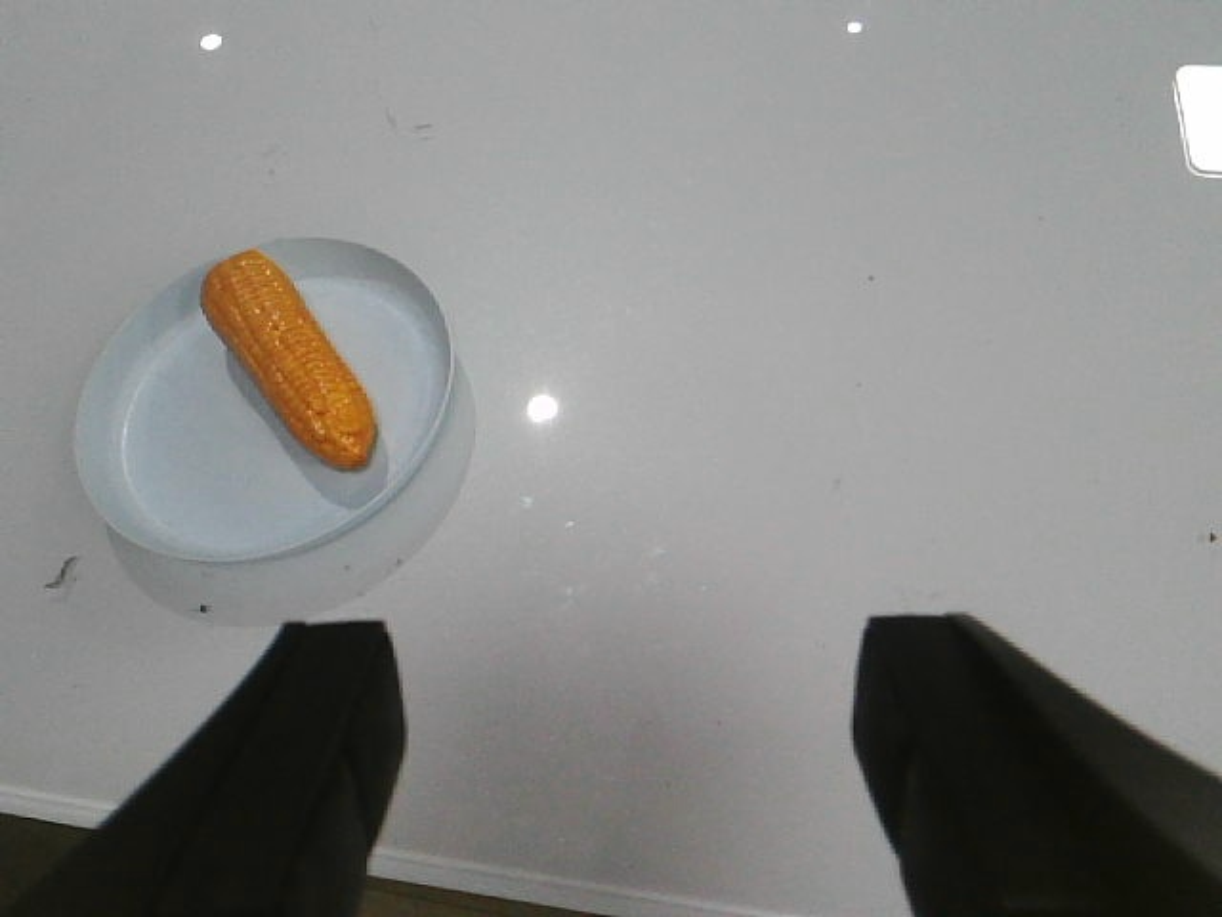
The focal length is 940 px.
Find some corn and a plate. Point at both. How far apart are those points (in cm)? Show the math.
Corn: pixel (256, 310), depth ≈ 44.8 cm
Plate: pixel (188, 467), depth ≈ 45.9 cm
Gap in the image plane ≈ 8.3 cm
Depth gap = 45.9 − 44.8 = 1.1 cm
Total distance = √(gap in the image plane² + depth gap²) = √(8.3² + 1.1²) = 8.4 cm
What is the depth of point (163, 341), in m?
0.494
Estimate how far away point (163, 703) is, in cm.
40.2
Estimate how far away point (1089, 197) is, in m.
0.487
